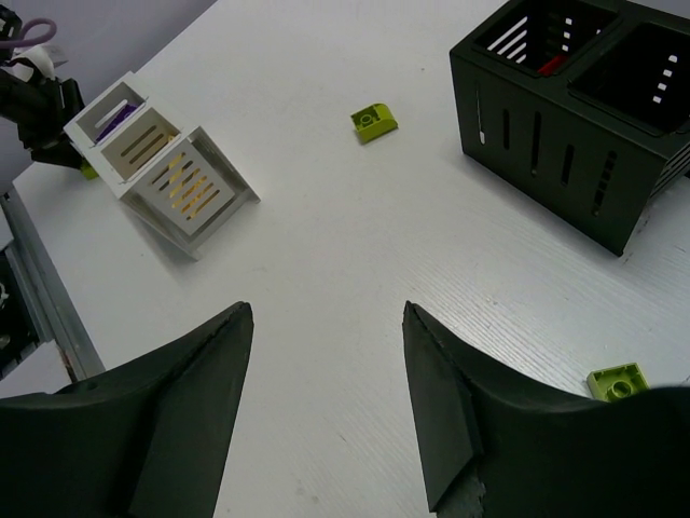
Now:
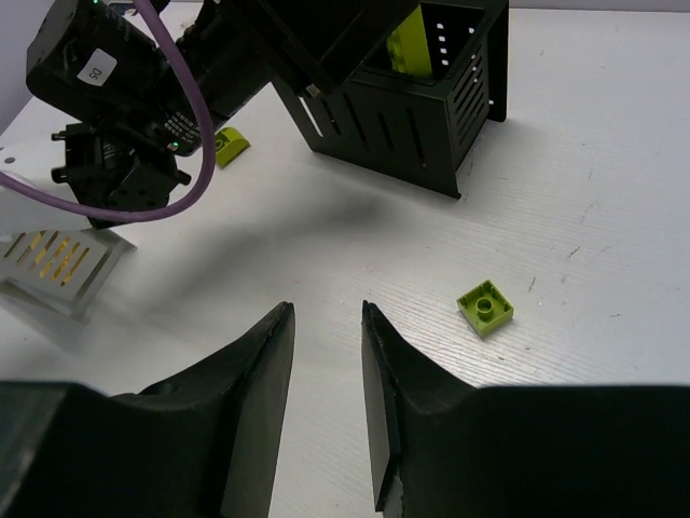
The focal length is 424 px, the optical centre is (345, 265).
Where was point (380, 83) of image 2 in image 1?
[588, 116]
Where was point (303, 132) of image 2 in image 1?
[463, 131]
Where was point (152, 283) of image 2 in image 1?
[267, 241]
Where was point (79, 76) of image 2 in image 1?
moved
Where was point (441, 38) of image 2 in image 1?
[672, 73]
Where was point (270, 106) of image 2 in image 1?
[428, 90]
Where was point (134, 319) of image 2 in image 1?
[242, 271]
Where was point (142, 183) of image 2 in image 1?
moved
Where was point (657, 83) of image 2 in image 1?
out of view
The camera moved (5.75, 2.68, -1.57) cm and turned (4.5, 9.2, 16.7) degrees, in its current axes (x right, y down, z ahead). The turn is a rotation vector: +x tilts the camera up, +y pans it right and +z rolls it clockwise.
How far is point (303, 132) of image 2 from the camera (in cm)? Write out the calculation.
Same point in image 1: (463, 131)
Lens distortion: small
With the camera's turn undone = (463, 131) rotated by (-4.5, -9.2, -16.7) degrees = (355, 152)
Parallax in x = 355 − 303 = 52 px
Pixels from centre = 355 − 345 = 10 px
Depth = (focal length × move right − pixels from centre × move ahead) / parallax = (424 × 5.75 − 10 × (-1.57)) / 52 = (2438 − (-15.7)) / 52 = 2453.7 / 52 = 47.2 cm
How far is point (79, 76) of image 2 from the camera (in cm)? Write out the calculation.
Same point in image 1: it moved, so can't triangulate
Depth by eye ≈ 25.5 cm
